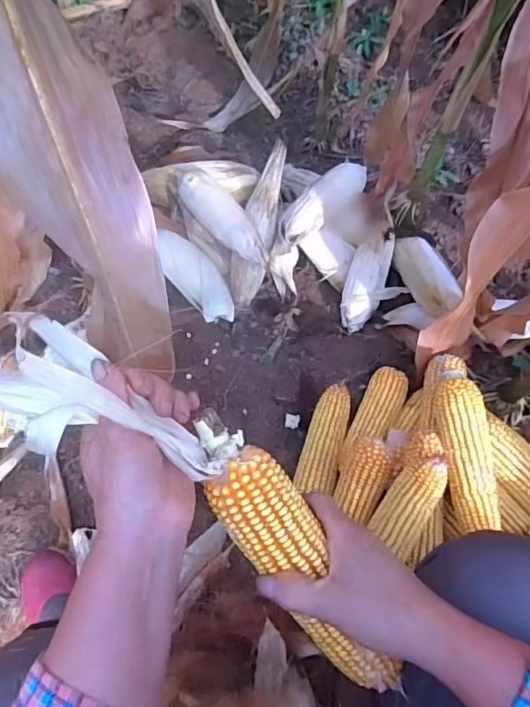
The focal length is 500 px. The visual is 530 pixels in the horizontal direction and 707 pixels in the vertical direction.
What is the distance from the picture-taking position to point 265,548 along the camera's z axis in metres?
0.348

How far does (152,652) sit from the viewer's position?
0.935 feet

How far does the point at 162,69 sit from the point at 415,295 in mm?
933

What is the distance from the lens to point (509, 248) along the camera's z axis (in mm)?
604

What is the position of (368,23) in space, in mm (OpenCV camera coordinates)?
(273, -883, 1372)

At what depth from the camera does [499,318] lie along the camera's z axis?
0.778 metres

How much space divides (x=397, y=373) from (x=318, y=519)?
524mm

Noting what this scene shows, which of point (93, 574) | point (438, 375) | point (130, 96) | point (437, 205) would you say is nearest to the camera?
point (93, 574)

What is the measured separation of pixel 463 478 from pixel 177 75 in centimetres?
119.2

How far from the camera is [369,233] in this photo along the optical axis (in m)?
0.958

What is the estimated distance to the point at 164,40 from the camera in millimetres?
1348

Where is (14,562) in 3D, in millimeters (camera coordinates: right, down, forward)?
(-408, 342, 778)

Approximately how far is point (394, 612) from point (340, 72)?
4.293ft

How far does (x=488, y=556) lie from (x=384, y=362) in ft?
1.854

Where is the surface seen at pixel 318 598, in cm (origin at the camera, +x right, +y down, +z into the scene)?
(3.5, 16.2, 33.1)

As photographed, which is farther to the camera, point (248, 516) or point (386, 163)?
point (386, 163)

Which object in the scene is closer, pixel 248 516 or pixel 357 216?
pixel 248 516

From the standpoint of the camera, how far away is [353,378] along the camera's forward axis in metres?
0.898

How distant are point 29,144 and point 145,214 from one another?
9.3 centimetres

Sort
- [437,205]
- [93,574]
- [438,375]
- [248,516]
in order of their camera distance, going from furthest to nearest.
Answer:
1. [437,205]
2. [438,375]
3. [248,516]
4. [93,574]

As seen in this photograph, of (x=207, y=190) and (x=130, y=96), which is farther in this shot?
(x=130, y=96)

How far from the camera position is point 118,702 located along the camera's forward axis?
0.865ft

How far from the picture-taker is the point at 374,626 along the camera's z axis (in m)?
0.314
